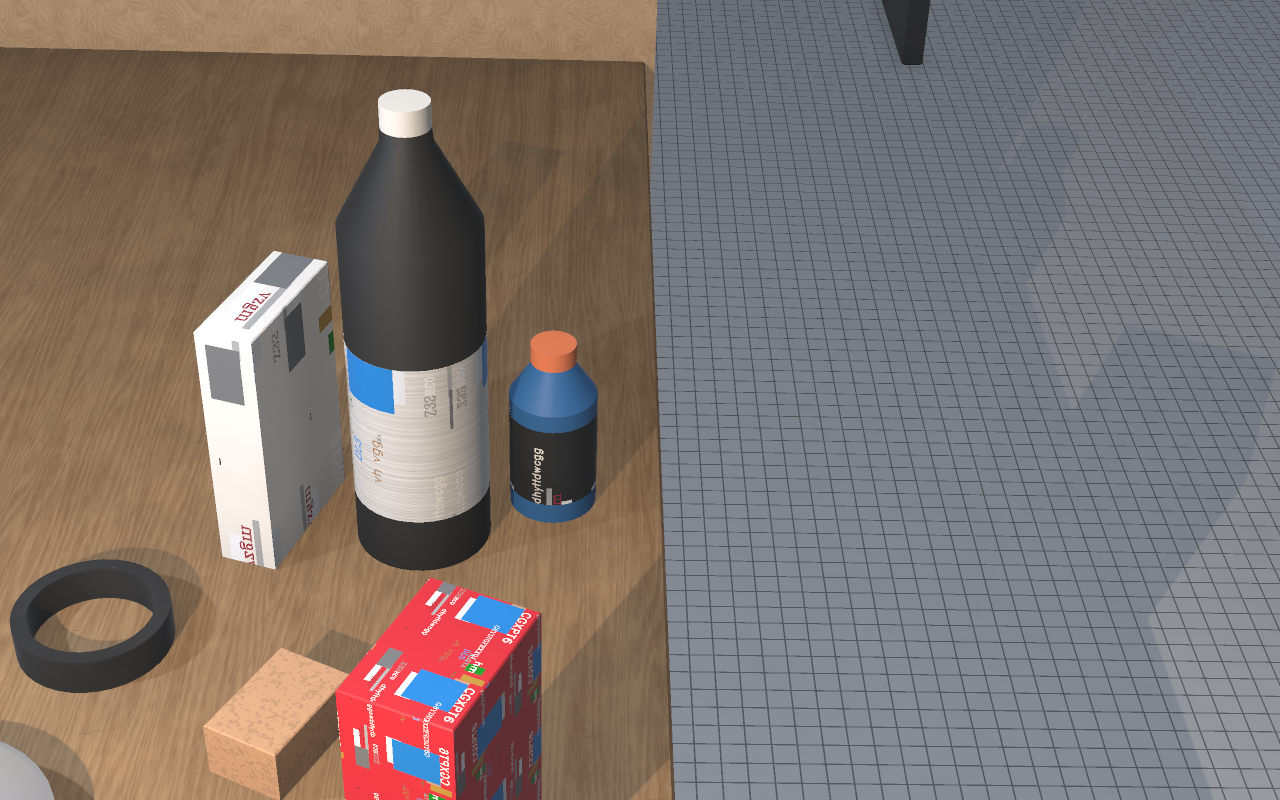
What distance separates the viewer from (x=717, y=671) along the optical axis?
2.00m

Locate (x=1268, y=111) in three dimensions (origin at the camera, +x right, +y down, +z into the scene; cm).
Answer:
(111.7, -51.3, 323.0)

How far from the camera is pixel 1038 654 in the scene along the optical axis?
2.04m

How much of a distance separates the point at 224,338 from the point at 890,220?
6.272 feet

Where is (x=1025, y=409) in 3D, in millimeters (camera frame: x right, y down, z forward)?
(518, 13, 2441)

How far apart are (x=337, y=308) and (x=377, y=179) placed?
15.91 inches

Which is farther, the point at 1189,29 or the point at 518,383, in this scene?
the point at 1189,29

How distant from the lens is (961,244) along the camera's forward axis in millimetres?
2804

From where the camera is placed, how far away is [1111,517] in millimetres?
2254

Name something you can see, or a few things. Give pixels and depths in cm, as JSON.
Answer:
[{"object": "box", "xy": [271, 407], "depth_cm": 111.4}]

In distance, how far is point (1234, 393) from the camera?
2488 millimetres

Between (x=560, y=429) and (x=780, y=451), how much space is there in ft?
3.92

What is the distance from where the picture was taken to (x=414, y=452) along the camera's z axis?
1.12m

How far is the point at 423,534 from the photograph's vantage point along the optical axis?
115.7 centimetres

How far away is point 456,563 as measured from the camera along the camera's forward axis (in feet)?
3.87

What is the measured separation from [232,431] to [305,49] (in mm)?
800
